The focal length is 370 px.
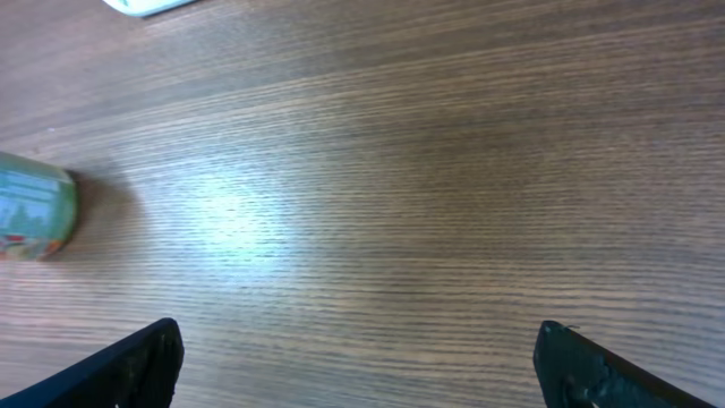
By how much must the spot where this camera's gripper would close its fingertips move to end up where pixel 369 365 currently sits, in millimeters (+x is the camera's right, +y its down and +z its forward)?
(5, 39, 72)

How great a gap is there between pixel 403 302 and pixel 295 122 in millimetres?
113

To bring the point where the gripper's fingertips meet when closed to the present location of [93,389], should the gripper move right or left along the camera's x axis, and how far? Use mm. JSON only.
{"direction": "left", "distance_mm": 47}

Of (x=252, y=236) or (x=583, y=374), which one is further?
(x=252, y=236)

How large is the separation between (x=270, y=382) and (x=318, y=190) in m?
0.098

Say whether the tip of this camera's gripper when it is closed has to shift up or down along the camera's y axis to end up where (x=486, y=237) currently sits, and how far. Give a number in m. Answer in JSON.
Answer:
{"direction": "up", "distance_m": 0.020}

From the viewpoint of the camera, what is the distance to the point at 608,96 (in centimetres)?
15.6

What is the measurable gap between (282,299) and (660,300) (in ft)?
0.529

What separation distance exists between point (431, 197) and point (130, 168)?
0.198 metres

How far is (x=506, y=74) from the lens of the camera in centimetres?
17.3

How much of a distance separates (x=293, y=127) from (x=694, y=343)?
197mm

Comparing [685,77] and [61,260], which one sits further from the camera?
[61,260]

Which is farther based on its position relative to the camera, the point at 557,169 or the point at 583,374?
the point at 557,169

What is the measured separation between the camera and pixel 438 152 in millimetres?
176

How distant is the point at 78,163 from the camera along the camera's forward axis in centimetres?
26.0

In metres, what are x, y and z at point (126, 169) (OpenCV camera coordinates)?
(-0.155, -0.023, 0.243)

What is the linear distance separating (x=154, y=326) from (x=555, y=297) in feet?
0.468

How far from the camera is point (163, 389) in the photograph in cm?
8.7

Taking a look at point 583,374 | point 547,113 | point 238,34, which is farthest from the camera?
point 238,34

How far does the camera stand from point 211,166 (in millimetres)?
220

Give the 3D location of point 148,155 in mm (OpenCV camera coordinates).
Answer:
(-137, -31, 239)

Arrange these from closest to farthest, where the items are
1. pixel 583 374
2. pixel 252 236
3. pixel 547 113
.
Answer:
pixel 583 374, pixel 547 113, pixel 252 236

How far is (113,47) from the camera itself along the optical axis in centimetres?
27.3

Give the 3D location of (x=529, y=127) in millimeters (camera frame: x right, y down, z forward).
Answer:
(77, -34, 164)

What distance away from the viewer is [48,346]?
23.4 centimetres

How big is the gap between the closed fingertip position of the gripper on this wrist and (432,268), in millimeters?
79

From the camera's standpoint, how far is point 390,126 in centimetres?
18.7
